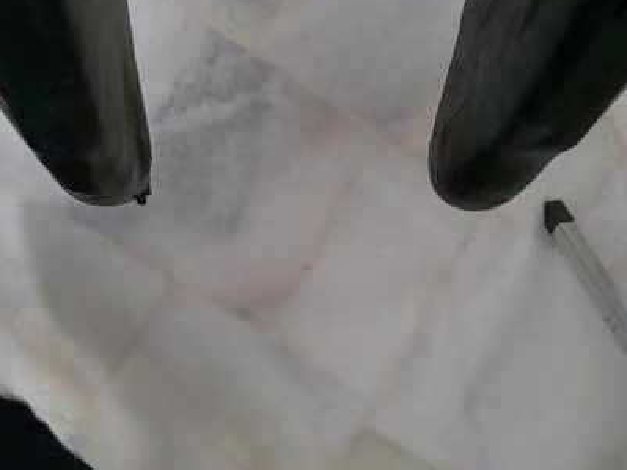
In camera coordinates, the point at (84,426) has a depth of 65.5 cm.
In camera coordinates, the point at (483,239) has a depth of 69.3 cm.
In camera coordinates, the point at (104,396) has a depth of 65.5 cm.
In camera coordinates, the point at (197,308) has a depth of 65.8 cm.
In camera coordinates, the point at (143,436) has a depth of 66.8 cm.
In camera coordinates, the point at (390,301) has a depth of 69.0 cm.
